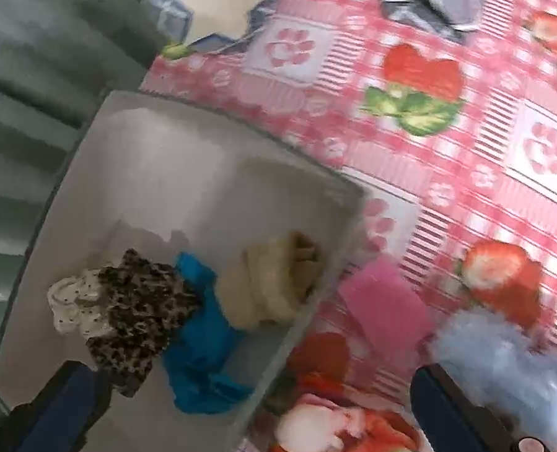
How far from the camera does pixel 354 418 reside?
21.1cm

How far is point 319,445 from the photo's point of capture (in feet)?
0.689

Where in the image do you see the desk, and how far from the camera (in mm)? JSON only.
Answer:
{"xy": [526, 92], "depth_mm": 270}

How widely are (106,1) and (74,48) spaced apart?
0.129m

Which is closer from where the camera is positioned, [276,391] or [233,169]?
[276,391]

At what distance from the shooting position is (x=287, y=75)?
32.1 cm

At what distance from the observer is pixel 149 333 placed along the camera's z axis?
11.07 inches

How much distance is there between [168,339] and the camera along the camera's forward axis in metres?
0.290

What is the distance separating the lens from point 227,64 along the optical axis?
0.336 m

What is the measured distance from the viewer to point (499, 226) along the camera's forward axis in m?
0.264

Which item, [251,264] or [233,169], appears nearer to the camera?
[251,264]

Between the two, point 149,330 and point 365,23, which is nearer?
point 149,330

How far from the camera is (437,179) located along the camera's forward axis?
0.920ft

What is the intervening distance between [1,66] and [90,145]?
19.06 inches

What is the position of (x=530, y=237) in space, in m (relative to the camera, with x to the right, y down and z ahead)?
(0.201, 0.005, 0.256)

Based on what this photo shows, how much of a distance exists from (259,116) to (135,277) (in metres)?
0.169

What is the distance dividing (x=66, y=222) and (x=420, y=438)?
0.300m

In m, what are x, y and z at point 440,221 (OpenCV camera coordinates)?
(0.125, -0.005, 0.275)
